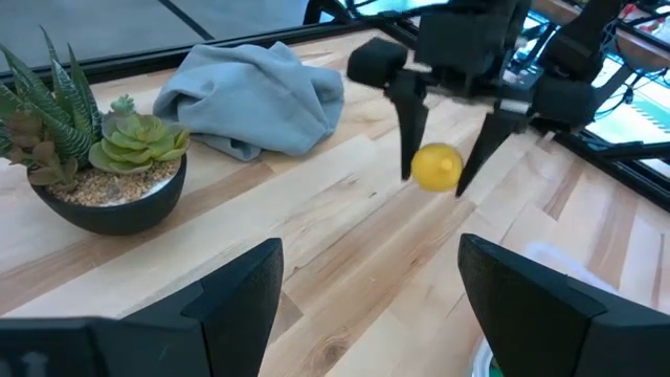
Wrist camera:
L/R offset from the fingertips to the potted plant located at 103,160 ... Left 17.7 centimetres.
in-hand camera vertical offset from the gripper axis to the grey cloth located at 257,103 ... Up 2.1 centimetres.
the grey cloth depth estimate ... 36.5 centimetres.
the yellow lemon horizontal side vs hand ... Right.
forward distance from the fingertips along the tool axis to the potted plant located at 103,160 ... 13.4 centimetres.
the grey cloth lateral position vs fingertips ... Left 9.9 centimetres.
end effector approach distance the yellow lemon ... 17.4 centimetres.
